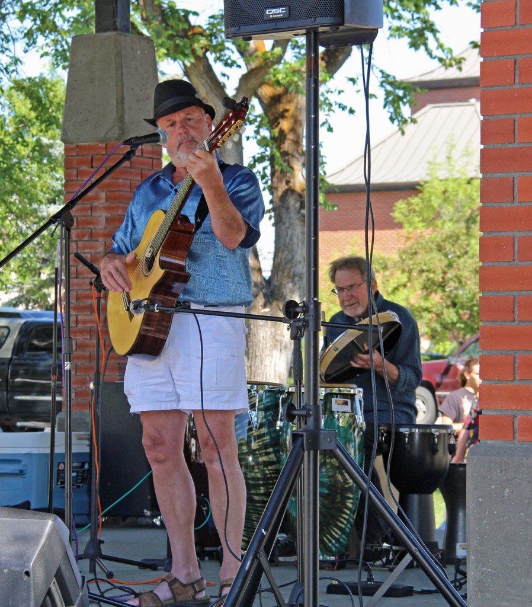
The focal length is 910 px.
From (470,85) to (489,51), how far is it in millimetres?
41621

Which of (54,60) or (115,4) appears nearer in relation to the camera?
(115,4)

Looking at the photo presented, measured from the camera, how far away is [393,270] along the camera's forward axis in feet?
86.3

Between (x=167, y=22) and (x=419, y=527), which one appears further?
(x=167, y=22)

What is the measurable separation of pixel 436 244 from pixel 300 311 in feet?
77.8

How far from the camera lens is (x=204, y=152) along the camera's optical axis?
3088 millimetres

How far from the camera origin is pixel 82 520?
5.61 m

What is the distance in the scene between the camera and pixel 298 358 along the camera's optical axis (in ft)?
9.23

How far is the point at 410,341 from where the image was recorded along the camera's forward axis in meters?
5.07

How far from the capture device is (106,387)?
19.0 feet

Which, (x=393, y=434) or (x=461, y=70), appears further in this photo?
(x=461, y=70)

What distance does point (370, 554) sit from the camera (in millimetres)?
4707

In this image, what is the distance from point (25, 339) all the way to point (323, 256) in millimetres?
23324

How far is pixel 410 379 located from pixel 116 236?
189 cm

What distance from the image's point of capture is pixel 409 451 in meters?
4.86

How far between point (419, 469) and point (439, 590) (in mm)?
2033

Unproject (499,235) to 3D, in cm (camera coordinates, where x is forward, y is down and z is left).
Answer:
(283, -21, -73)

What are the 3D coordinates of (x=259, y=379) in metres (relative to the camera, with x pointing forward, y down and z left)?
(12.21, 1.02, 0.09)

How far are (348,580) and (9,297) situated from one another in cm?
3118

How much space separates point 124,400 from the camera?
224 inches

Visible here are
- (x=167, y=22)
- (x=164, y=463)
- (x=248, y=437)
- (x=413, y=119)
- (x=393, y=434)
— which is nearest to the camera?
(x=393, y=434)

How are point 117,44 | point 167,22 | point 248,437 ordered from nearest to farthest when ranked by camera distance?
point 248,437 → point 117,44 → point 167,22

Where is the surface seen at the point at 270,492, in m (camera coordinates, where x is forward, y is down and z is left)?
(4.77, 1.00, -0.02)
